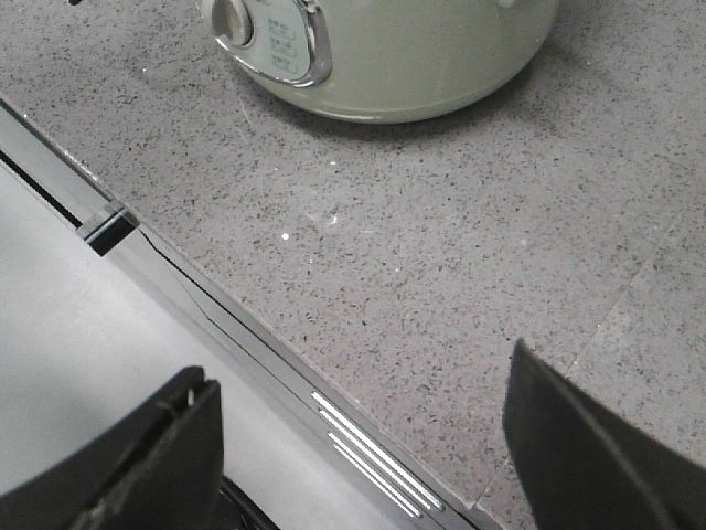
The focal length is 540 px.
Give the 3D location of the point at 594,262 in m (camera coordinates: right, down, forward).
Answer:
(0.146, 0.006, 0.326)

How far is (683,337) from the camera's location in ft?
0.996

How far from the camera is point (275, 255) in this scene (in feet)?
1.097

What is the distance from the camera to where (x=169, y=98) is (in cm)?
39.5

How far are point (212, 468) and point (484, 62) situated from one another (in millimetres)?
289

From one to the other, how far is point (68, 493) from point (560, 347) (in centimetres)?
28.0

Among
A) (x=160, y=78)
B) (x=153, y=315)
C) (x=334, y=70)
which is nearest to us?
(x=334, y=70)

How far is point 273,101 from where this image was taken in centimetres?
39.2

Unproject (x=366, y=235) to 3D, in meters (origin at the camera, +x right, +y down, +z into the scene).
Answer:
(0.011, -0.010, 0.339)

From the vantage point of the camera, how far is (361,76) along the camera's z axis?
1.039 feet

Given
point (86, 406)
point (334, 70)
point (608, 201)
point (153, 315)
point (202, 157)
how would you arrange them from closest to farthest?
point (334, 70) < point (608, 201) < point (202, 157) < point (86, 406) < point (153, 315)

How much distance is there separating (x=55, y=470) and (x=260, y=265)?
257mm

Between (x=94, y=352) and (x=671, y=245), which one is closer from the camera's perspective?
(x=671, y=245)

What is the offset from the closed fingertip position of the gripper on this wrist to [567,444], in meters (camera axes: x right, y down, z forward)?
(0.031, -0.002, -0.030)

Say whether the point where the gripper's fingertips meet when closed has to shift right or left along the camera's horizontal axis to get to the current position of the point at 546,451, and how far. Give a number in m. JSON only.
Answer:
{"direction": "right", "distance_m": 0.031}

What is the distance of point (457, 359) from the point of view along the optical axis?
30.1 cm

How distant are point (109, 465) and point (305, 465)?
3.231ft

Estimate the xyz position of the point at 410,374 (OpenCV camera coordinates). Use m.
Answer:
(0.034, 0.067, 0.298)

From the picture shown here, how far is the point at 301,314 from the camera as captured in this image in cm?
31.6

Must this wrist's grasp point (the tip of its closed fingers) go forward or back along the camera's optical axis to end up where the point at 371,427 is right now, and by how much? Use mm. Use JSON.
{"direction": "forward", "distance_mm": 179}

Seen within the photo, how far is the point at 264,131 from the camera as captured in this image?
0.379 metres

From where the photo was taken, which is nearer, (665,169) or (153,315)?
(665,169)

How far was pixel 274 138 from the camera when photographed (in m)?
0.376

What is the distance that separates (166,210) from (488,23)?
22.4cm

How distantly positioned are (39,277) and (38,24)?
2.802 ft

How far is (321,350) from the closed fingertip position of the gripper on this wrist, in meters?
0.191

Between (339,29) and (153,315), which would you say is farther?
(153,315)
